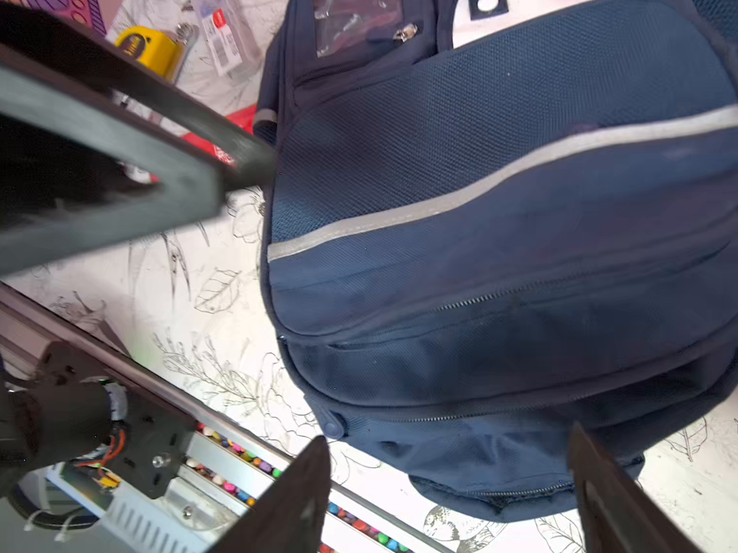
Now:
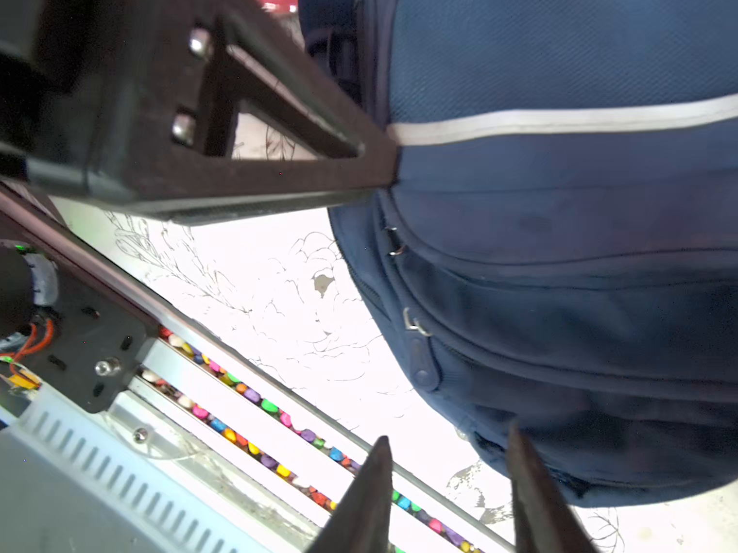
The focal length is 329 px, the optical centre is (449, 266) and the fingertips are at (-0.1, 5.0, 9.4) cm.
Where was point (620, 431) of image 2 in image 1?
[485, 447]
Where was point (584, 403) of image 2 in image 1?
[440, 430]
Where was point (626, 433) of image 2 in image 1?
[491, 448]
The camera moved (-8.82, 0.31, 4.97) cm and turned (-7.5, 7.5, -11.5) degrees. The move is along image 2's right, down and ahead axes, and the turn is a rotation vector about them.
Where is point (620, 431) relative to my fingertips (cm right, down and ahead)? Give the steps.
Same point in image 1: (485, 447)
Lens distortion: small
With the camera's turn undone = (485, 447) rotated by (7.5, -7.5, 11.5) degrees = (411, 394)
Shift in x = 411 - 620 = -209 px
Pixels from centre = 411 - 449 = -38 px
Depth = (focal length * move right - pixels from centre * move ahead) / shift = (329 * (-8.82) - (-38) * 4.97) / (-209) = (-2901.78 - (-188.86)) / (-209) = -2712.92 / (-209) = 13.0 cm
Right of the camera: about 6.8 cm
Down from the camera: about 6.1 cm
From the fingertips = (right, down, depth) - fingertips = (6.8, 6.1, 13.0) - (-0.1, 5.0, 9.4) = (6.9, 1.1, 3.6) cm
Between the fingers? no
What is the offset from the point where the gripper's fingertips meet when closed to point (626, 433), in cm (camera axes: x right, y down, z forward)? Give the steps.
Same point in image 1: (491, 448)
Lens distortion: small
With the camera's turn undone = (491, 448) rotated by (7.5, -7.5, 11.5) degrees = (416, 395)
Shift in x = 416 - 626 = -210 px
Pixels from centre = 416 - 449 = -33 px
Depth = (focal length * move right - pixels from centre * move ahead) / shift = (329 * (-8.82) - (-33) * 4.97) / (-210) = (-2901.78 - (-164.01)) / (-210) = -2737.77 / (-210) = 13.0 cm
Right of the camera: about 7.0 cm
Down from the camera: about 6.2 cm
From the fingertips = (right, down, depth) - fingertips = (7.0, 6.2, 13.0) - (-0.1, 5.0, 9.4) = (7.1, 1.2, 3.6) cm
Between the fingers? no
